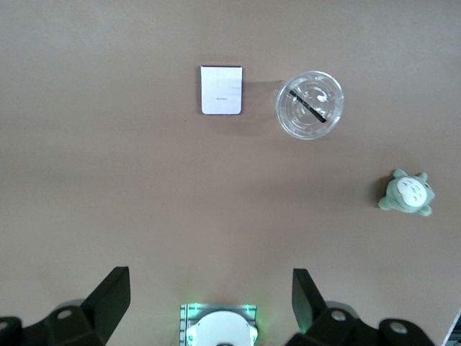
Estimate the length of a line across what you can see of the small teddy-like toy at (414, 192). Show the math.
Actual span ≈ 10.7 cm
Edge pixels: (387, 188), (434, 196)
Apparent span = √((434 − 387)² + (196 − 188)²) = 48 px
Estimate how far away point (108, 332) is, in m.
0.123
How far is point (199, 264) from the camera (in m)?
0.666
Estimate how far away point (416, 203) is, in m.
0.558
